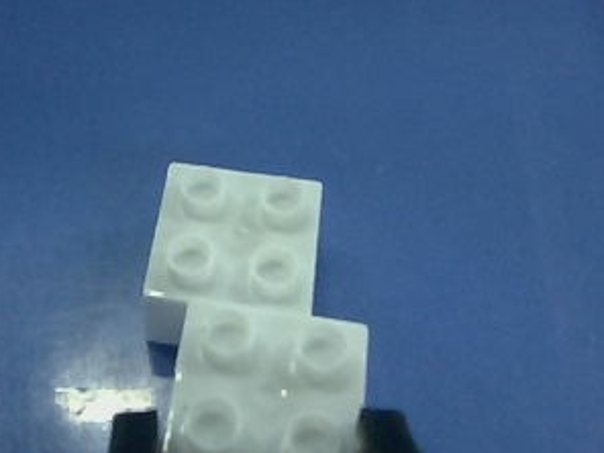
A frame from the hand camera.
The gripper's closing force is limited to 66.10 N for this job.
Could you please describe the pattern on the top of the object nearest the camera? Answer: It has round raised studs with hollow centres.
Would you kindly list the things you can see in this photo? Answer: Two white toy bricks, black gripper tips, blue surface
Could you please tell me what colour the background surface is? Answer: Blue
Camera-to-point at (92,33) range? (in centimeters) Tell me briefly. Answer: 24.2 centimeters from the camera.
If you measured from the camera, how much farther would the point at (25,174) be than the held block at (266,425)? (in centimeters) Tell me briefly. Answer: Close to 5.8 centimeters.
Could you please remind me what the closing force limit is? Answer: 66.10 N
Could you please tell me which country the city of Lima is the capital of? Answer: Lima is the capital of Peru.
